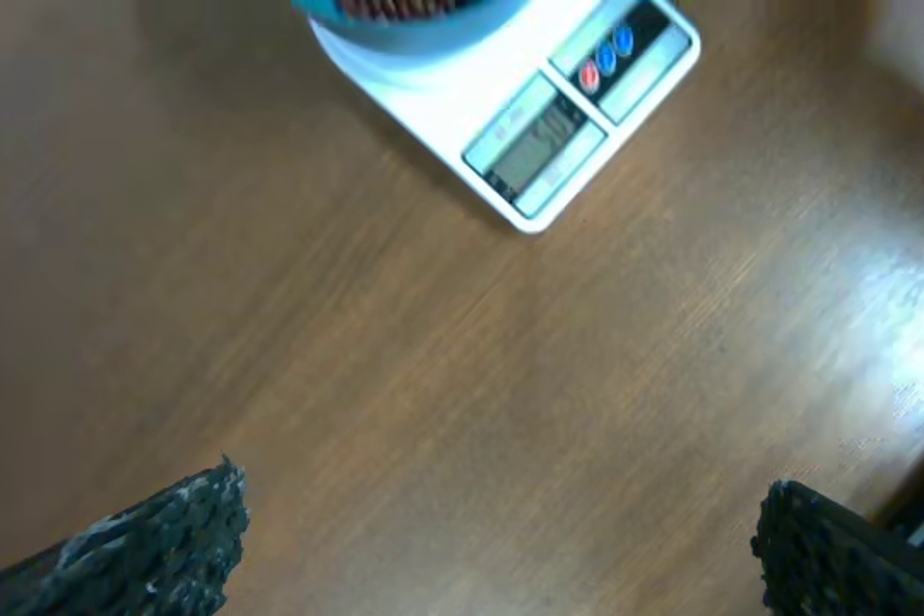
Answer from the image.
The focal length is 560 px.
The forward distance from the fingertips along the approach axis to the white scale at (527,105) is 262 mm.
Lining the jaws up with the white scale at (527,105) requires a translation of 9 mm right and 38 mm up.
